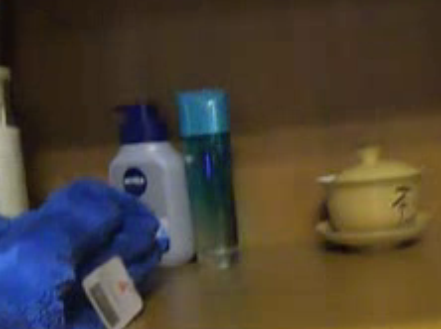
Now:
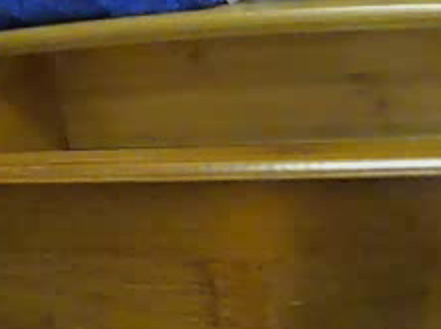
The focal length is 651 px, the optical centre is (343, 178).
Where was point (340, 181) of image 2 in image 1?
moved
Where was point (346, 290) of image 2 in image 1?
moved
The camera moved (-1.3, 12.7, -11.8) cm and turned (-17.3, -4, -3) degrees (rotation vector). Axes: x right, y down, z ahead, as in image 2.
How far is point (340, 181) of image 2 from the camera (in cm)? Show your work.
In image 1: it moved, so can't triangulate
Depth by eye ≈ 13.1 cm
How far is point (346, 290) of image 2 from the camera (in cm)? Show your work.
In image 1: it moved, so can't triangulate
Depth by eye ≈ 14.2 cm
